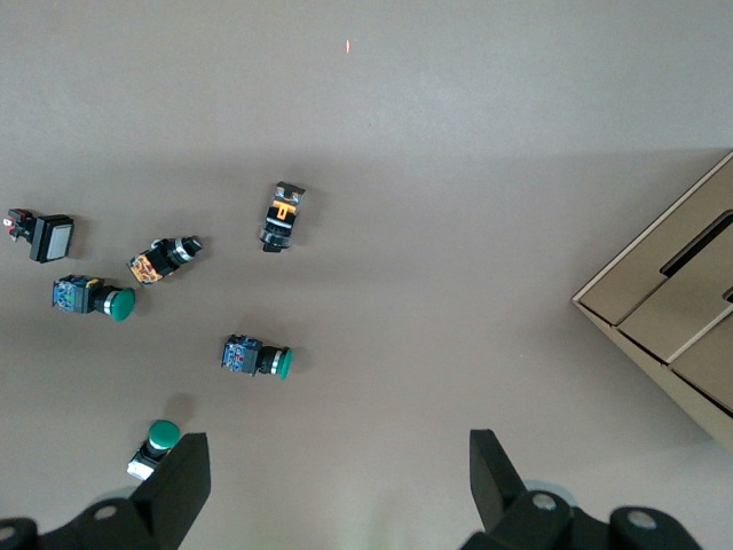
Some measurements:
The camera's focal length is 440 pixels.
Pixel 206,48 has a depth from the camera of 45.0 centimeters.
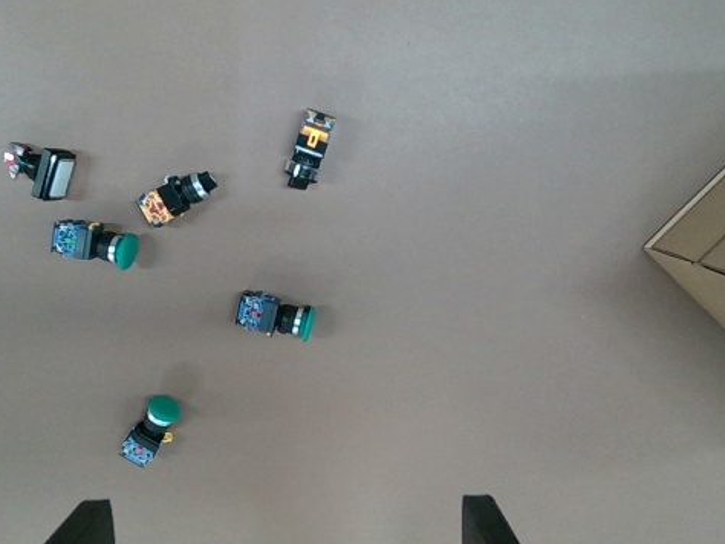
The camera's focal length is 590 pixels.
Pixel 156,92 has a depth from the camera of 57.6 centimeters.
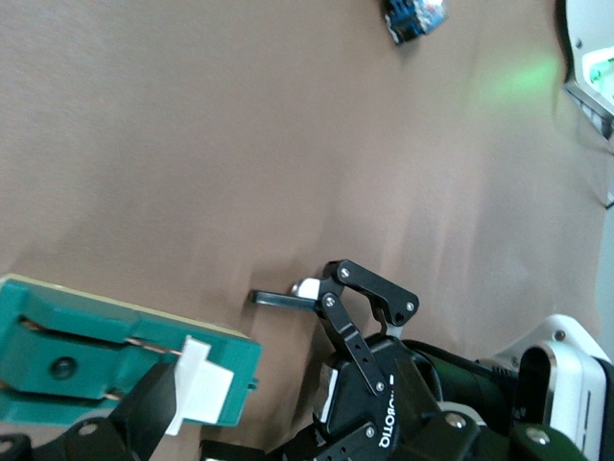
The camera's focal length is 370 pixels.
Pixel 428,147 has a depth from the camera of 31.8 centimeters.
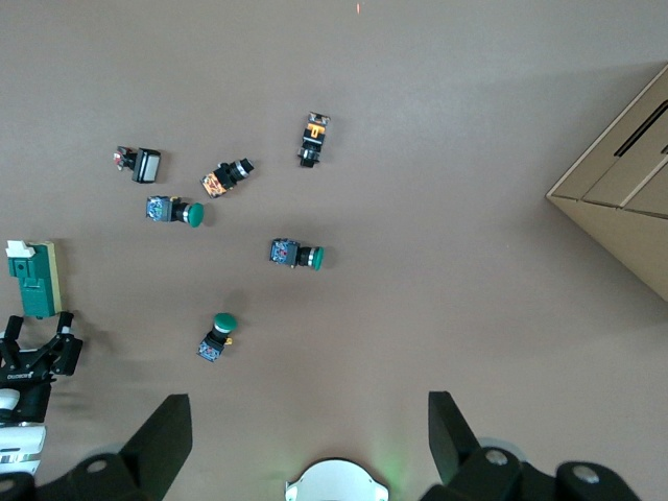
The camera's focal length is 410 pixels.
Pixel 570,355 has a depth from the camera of 66.9 centimeters.
